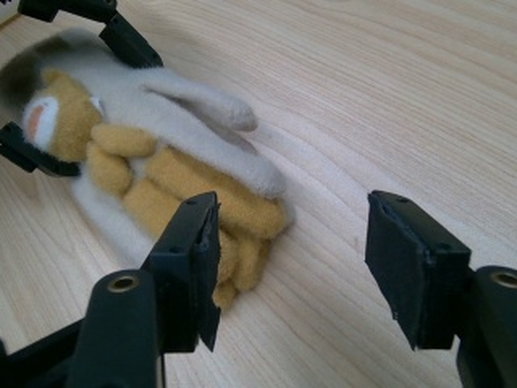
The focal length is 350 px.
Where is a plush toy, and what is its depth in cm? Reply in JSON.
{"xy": [139, 123], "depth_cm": 16.9}
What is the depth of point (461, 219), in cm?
15.5
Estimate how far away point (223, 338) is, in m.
0.149
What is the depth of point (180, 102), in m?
0.179
